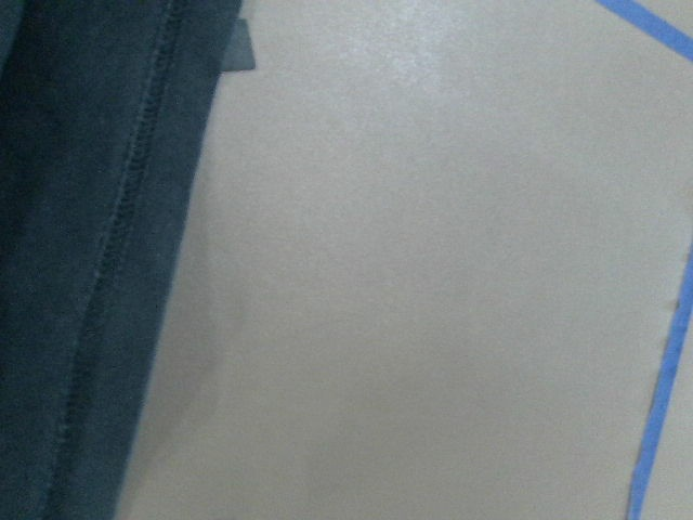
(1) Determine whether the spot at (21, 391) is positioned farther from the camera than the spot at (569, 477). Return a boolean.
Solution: false
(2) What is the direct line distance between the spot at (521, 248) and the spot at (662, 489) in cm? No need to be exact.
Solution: about 13 cm
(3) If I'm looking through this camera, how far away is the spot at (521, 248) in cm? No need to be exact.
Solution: about 20 cm
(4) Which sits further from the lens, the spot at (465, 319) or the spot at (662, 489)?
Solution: the spot at (662, 489)
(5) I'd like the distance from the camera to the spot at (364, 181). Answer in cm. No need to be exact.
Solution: about 18 cm
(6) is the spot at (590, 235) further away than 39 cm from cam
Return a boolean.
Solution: false
